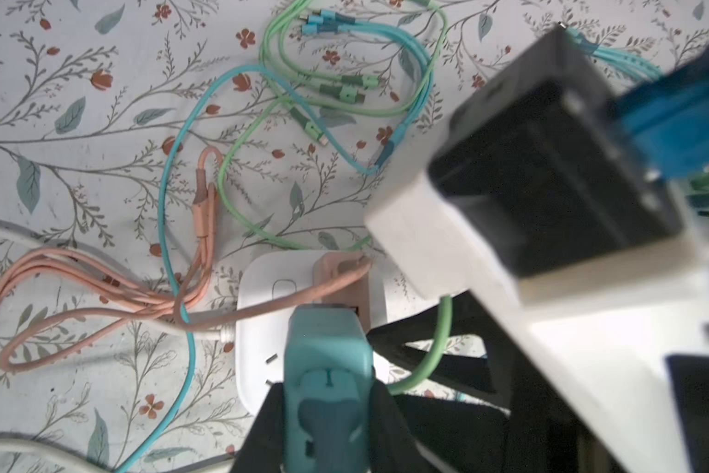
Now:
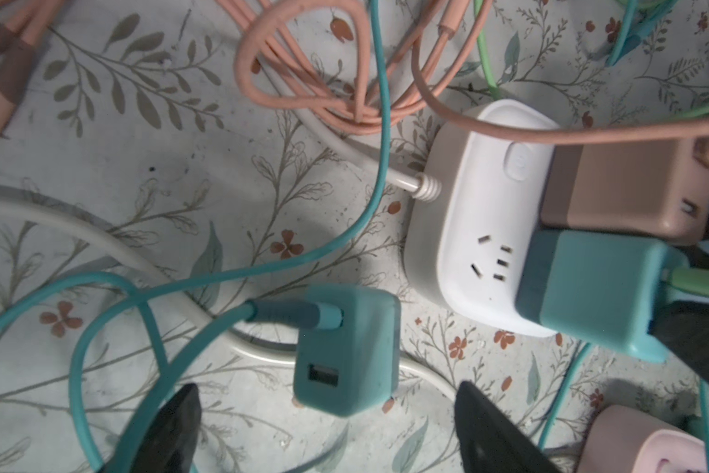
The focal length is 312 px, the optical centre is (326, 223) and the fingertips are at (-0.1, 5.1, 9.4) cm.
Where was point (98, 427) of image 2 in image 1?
out of view
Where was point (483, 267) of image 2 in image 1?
[275, 379]
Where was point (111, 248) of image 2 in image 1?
[34, 450]
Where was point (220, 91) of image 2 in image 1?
[86, 324]
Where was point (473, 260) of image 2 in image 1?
[267, 377]
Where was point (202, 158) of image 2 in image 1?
[82, 370]
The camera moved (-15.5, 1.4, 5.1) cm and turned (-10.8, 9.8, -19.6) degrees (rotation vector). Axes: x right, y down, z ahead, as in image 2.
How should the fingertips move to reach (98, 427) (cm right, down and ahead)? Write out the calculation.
Same point in image 1: out of view, so can't triangulate
Depth by eye ≈ 12.0 cm
Right of the camera ≈ -8.8 cm
Down from the camera ≈ 7.4 cm
Offset = (right, down, depth) - fingertips = (-8.8, 7.4, 12.0) - (-0.1, 5.1, 9.4) = (-8.7, 2.3, 2.6) cm
Between the fingers? no
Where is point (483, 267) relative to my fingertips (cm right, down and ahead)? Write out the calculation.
Same point in image 1: (275, 379)
Lens distortion: small
Without the rotation = (275, 379) rotated by (10.8, -9.8, 19.6) degrees = (184, 284)
Parallax in x = 184 - 483 = -299 px
Pixels from centre = 184 - 326 = -142 px
Depth = (focal length * move right - pixels from centre * move ahead) / parallax = (312 * (-15.5) - (-142) * 5.1) / (-299) = (-4836 - (-724.2)) / (-299) = -4111.8 / (-299) = 13.8 cm
Right of the camera ≈ 6.9 cm
Down from the camera ≈ 1.8 cm
Offset = (right, down, depth) - fingertips = (6.9, 1.8, 13.8) - (-0.1, 5.1, 9.4) = (7.0, -3.3, 4.4) cm
Between the fingers? no
